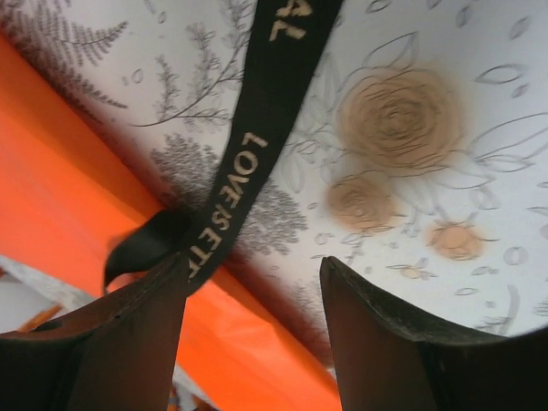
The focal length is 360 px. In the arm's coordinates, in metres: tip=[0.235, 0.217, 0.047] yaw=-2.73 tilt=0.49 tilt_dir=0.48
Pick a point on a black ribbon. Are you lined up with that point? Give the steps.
Black ribbon: at (291, 29)
Going straight down, the gripper lands at: (290, 205)
Error right in the picture: about -0.007 m
Error up in the picture: about 0.078 m
Picture right, in the arm's axes = (cos(yaw), sin(yaw)) = (cos(-2.73), sin(-2.73)) = (-0.916, -0.400)
Picture up, in the arm's axes = (-sin(yaw), cos(yaw)) = (0.400, -0.916)
Move = error right * picture right + error up * picture up = -0.007 * (-0.916, -0.400) + 0.078 * (0.400, -0.916) = (0.038, -0.069) m
New position = tip + move = (0.235, 0.217) + (0.038, -0.069) = (0.273, 0.148) m
Distance to move = sqrt(0.038^2 + (-0.069)^2) = 0.079 m
Lined up (within 0.02 m)? 0.079 >= 0.02, so no
